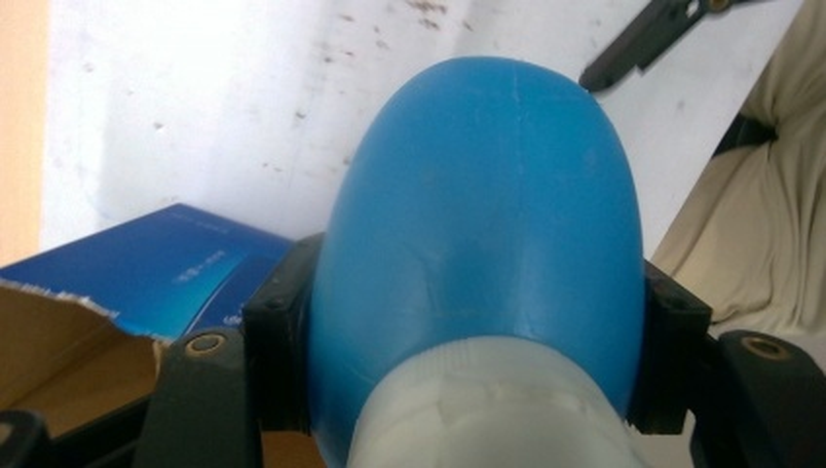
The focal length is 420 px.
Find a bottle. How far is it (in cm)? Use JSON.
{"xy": [488, 234], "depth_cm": 6.7}
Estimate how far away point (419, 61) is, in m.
0.309
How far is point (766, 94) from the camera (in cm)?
45.3
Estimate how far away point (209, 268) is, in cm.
27.8
